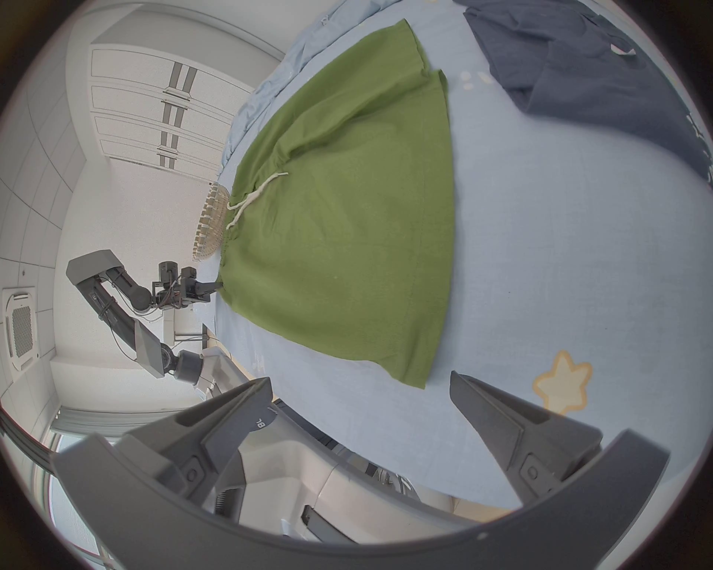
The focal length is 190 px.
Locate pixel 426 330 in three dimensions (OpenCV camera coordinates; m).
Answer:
(0.042, 0.027, 0.109)

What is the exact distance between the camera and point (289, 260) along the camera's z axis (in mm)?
213

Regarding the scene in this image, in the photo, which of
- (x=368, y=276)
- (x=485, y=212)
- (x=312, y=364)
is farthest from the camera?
(x=312, y=364)

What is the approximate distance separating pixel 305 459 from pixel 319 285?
0.633 feet

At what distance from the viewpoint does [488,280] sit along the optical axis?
0.10 metres

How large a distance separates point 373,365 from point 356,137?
8.33 inches

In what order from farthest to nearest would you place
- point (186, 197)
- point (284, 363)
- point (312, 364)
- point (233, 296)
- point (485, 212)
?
point (186, 197) → point (233, 296) → point (284, 363) → point (312, 364) → point (485, 212)

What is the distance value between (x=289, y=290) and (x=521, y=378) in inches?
7.86

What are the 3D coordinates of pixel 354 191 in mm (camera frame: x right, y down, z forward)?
(-1, -84, 161)

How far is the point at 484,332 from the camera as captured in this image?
0.09m

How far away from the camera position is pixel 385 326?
0.12 metres

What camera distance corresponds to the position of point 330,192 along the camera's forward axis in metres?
0.18

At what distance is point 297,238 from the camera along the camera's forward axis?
213mm

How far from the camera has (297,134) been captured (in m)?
0.20

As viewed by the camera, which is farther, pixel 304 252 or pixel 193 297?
pixel 193 297

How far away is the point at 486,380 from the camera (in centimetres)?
9.0

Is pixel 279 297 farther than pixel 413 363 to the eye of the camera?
Yes

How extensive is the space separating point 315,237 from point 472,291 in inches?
5.91

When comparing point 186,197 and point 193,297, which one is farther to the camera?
point 186,197

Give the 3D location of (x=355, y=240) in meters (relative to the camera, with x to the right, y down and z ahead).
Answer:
(0.000, -0.036, 0.154)

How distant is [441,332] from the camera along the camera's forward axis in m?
0.11

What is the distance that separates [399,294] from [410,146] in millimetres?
117

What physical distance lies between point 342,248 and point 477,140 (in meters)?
0.14
